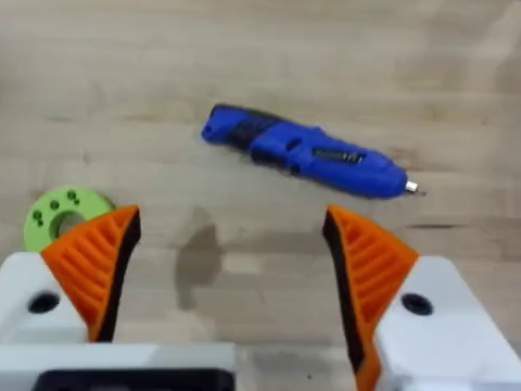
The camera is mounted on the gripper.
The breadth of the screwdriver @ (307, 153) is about 5.0 centimetres.
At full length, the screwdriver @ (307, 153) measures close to 23.0 centimetres.
